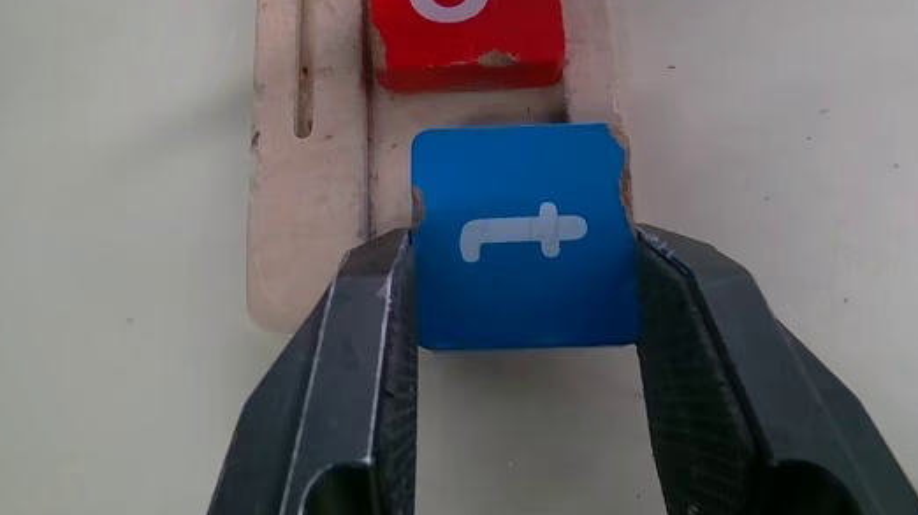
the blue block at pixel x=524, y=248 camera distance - 4 in
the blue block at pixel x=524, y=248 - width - 1 in
